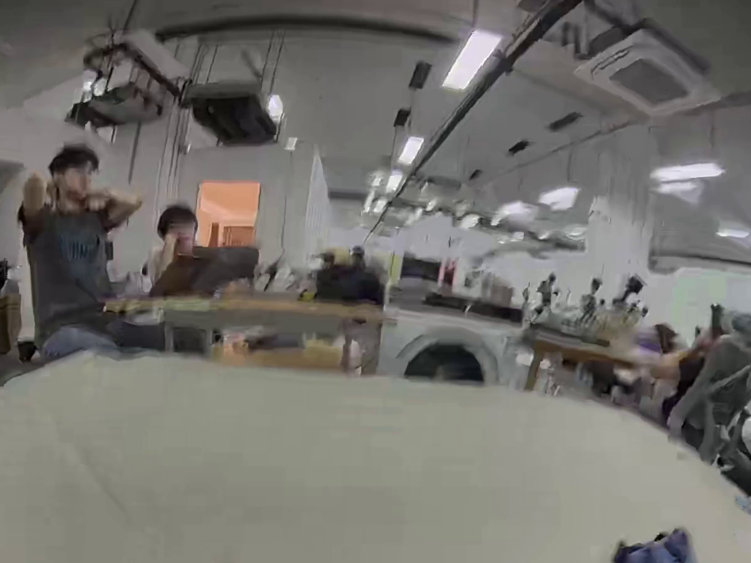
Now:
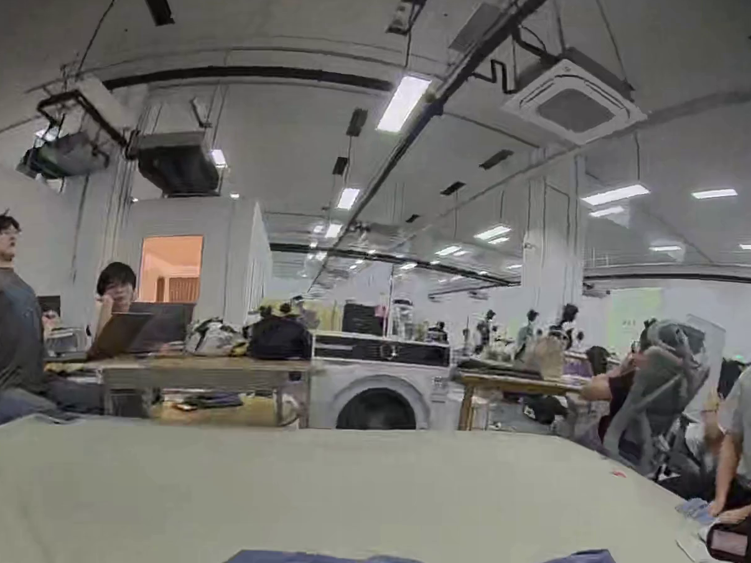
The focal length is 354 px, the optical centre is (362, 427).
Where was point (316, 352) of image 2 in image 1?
[388, 303]
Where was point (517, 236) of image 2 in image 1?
[584, 202]
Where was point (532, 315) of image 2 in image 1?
[596, 283]
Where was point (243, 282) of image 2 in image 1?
[301, 229]
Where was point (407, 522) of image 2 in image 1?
[490, 483]
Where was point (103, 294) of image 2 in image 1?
[165, 235]
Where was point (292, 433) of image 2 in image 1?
[367, 382]
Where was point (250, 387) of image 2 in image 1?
[313, 330]
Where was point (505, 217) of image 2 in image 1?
[572, 181]
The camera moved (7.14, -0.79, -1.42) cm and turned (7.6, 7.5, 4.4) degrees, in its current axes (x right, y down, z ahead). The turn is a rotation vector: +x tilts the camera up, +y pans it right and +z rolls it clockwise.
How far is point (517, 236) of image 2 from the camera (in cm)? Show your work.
Match in image 1: (584, 202)
Lens distortion: too large to triangulate
Estimated depth ≈ 645.0 cm
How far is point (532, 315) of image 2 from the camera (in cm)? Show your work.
Match in image 1: (596, 283)
Lens distortion: too large to triangulate
Estimated depth ≈ 504.5 cm
